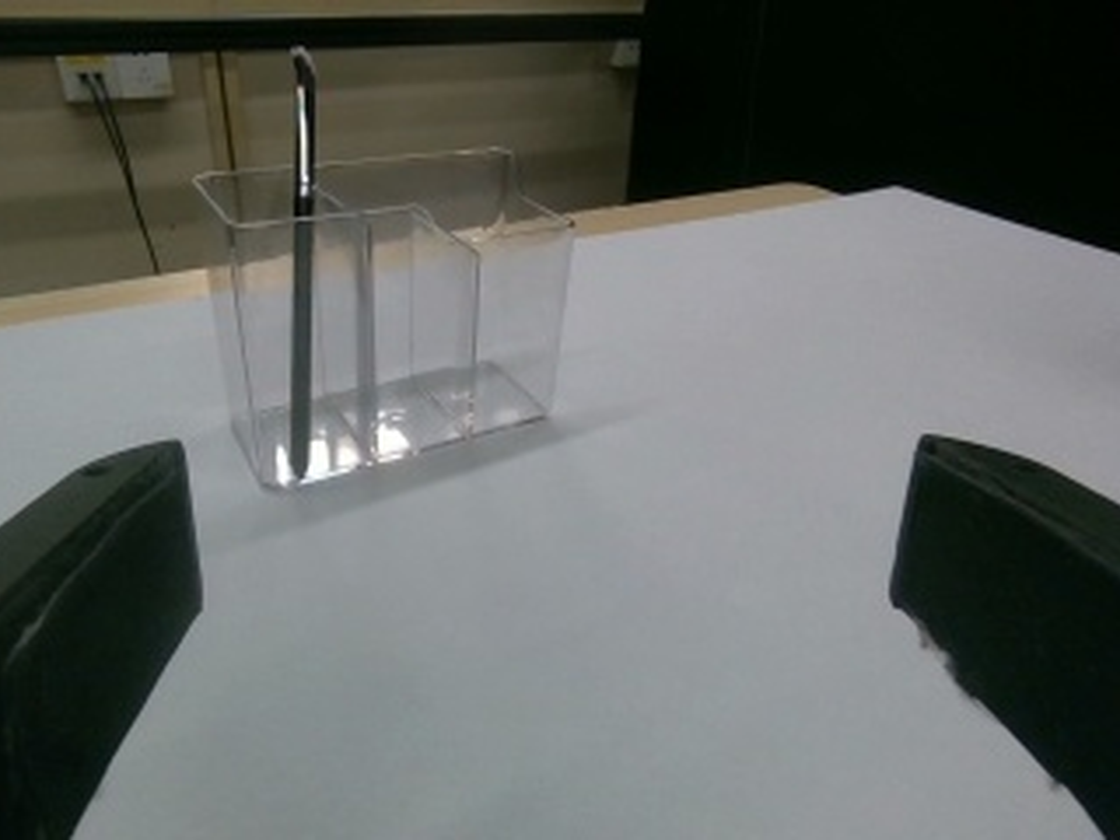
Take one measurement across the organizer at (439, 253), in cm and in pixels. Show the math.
Physical span: about 11.6 cm
Opposite edges: (379, 162), (415, 454)
Apparent span = sqrt((415 - 379)^2 + (454 - 162)^2) = 294 px
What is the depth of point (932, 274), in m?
0.495
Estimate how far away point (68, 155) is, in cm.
128.9
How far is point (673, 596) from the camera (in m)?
0.244
